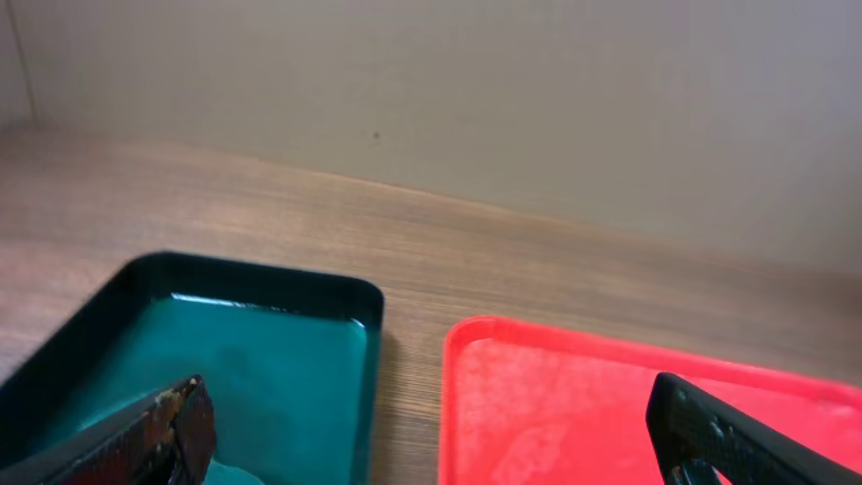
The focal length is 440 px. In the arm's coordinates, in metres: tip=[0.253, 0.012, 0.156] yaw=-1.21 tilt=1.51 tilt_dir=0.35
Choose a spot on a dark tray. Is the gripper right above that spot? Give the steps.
Dark tray: at (243, 364)
Where the gripper would land: below the image
Error right in the image ≈ -0.097 m
Error up in the image ≈ 0.153 m
Image right, in the arm's axes = (cos(yaw), sin(yaw)) = (cos(-1.21), sin(-1.21)) = (0.353, -0.936)
Image up, in the arm's axes = (-sin(yaw), cos(yaw)) = (0.936, 0.353)
Move = error right · image right + error up · image up = -0.097 · (0.353, -0.936) + 0.153 · (0.936, 0.353) = (0.109, 0.145) m
Goal = tip + move = (0.253, 0.012) + (0.109, 0.145) = (0.362, 0.157) m
Length of the move = √(0.109² + 0.145²) = 0.181 m
Lined up (within 0.02 m)? 0.181 ≥ 0.02, so no
